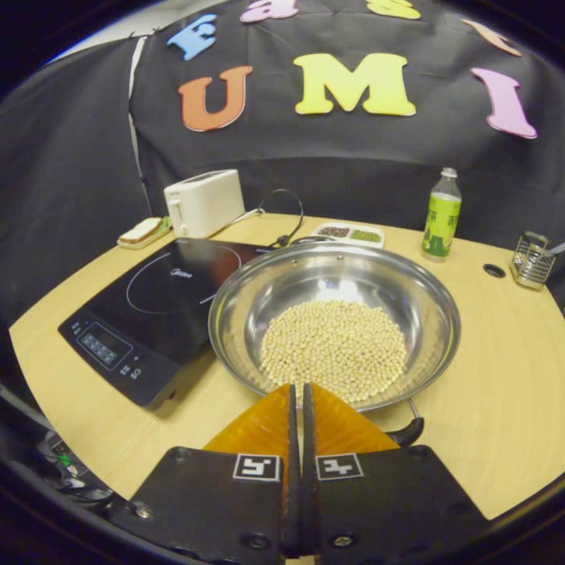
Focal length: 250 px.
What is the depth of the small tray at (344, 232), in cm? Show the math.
Actual span ≈ 16.5 cm
Edge pixels: (316, 227), (384, 239)
Apparent span = √((384 - 316)² + (239 - 227)²) = 69 px
Depth = focal length · actual span / apparent span = 250 · 16.5 / 69 = 59.8 cm
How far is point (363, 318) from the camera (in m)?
0.32
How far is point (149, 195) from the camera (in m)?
0.85
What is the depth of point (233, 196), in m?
0.66
